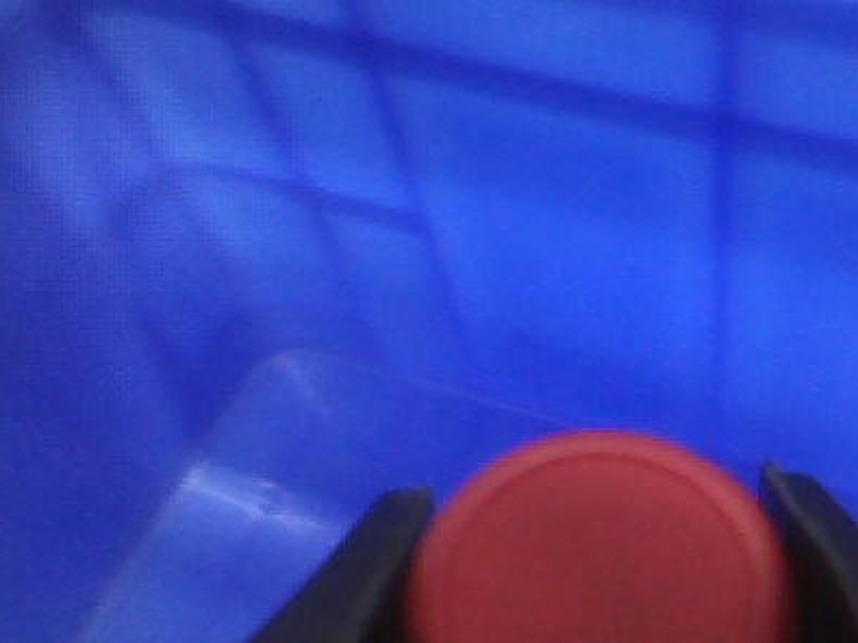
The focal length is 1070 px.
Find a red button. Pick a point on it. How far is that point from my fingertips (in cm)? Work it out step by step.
Where the fingertips would meet: pixel (603, 564), depth ≈ 11.7 cm
Red button: pixel (598, 611), depth ≈ 9.7 cm
Ahead = object depth - fingertip depth = 9.7 - 11.7 = -2.0 cm
Right of the fingertips ≈ -0.1 cm
Down from the fingertips ≈ -0.1 cm
Straight-line distance = sqrt(ahead^2 + right^2 + down^2) = sqrt((-2.0)^2 + (-0.1)^2 + (-0.1)^2) = 2.0 cm
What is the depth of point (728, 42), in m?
0.158
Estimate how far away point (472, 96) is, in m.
0.187
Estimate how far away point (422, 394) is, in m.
0.286
